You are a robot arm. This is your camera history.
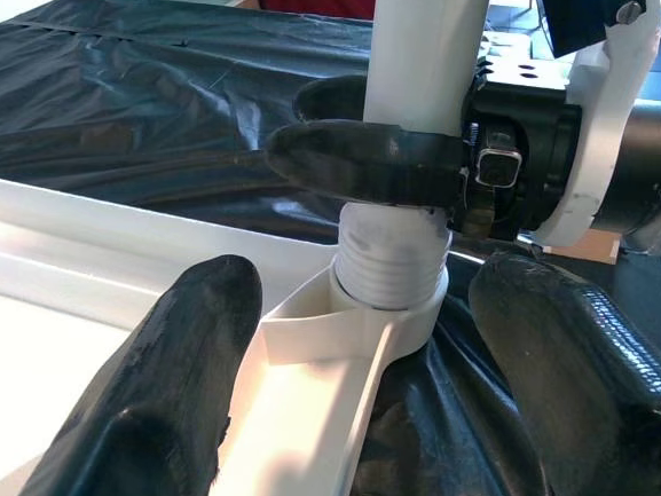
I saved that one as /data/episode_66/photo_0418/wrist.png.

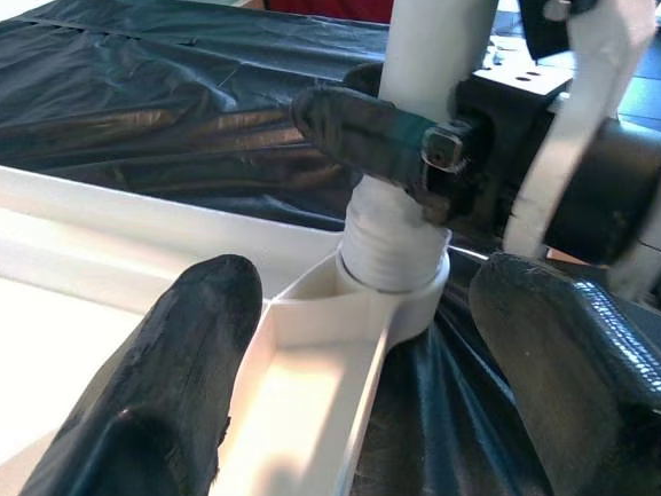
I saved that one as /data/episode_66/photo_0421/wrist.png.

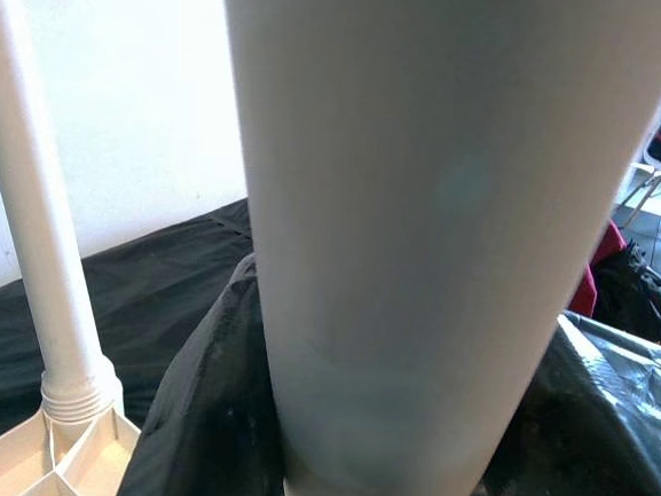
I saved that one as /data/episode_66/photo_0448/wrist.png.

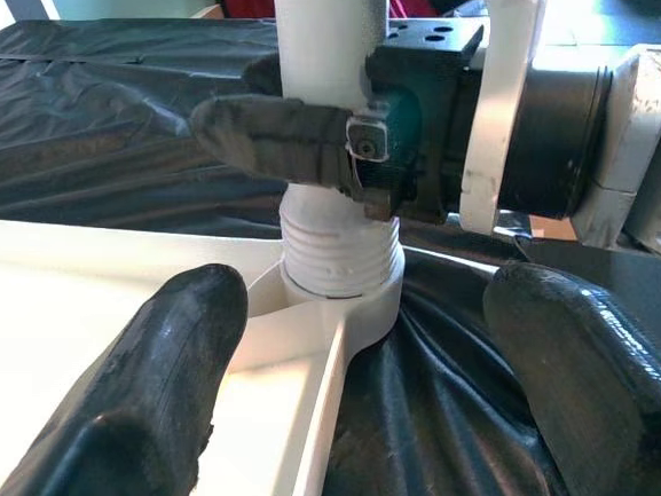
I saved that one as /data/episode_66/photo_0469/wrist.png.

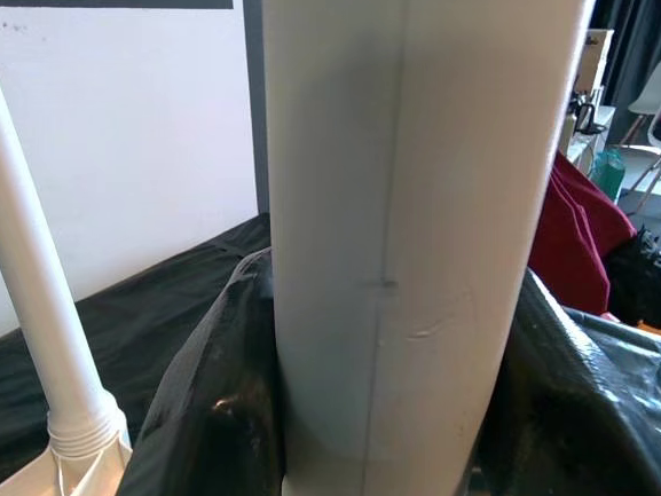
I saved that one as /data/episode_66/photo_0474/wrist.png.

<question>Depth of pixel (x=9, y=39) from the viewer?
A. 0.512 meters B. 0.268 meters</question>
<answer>A</answer>
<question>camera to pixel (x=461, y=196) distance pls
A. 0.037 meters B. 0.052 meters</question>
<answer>B</answer>
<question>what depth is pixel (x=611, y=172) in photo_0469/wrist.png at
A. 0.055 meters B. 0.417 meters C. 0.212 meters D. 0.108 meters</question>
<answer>D</answer>
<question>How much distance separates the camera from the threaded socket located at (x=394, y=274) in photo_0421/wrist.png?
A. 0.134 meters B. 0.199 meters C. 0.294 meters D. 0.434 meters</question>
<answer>B</answer>
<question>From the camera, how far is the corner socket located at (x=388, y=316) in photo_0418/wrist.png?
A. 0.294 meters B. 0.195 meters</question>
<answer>B</answer>
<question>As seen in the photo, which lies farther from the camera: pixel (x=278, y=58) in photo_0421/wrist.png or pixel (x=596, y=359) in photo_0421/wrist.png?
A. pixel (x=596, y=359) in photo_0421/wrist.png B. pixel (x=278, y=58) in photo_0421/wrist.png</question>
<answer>B</answer>
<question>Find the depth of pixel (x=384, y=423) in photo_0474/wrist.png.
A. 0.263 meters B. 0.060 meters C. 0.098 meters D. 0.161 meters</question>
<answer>B</answer>
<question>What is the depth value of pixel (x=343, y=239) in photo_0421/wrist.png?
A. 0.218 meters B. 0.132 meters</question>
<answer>A</answer>
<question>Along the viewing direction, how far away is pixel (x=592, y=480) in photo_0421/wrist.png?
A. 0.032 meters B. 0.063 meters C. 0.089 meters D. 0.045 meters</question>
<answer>B</answer>
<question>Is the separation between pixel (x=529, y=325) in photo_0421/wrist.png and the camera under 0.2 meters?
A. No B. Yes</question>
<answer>B</answer>
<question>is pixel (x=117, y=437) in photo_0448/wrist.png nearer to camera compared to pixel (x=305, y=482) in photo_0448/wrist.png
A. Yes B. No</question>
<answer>B</answer>
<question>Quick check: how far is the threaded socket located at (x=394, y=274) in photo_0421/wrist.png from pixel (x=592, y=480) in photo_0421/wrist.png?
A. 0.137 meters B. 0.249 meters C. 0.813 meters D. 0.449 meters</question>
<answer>A</answer>
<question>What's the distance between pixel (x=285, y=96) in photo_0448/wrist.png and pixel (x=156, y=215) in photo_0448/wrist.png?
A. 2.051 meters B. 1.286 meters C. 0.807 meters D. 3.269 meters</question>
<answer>C</answer>
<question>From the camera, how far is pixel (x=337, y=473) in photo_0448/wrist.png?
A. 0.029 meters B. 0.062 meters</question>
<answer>B</answer>
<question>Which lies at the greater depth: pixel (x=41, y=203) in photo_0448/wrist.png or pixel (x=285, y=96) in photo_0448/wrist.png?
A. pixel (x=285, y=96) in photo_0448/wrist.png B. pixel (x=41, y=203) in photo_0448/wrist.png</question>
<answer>B</answer>
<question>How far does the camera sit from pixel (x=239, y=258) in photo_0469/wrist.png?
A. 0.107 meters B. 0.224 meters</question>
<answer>B</answer>
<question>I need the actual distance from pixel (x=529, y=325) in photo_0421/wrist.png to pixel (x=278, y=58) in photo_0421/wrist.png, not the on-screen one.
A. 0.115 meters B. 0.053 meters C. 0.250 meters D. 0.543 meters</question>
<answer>D</answer>
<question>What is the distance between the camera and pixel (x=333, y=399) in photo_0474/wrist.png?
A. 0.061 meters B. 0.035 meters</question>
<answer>A</answer>
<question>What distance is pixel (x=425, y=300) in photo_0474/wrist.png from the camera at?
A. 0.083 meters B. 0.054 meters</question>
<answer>B</answer>
